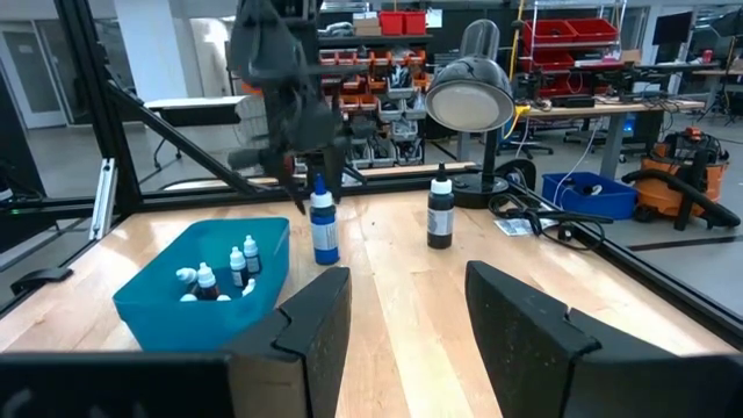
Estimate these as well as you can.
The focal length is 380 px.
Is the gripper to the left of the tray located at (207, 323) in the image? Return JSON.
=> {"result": false}
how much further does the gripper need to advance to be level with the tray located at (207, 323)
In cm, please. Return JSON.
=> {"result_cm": 17.5}
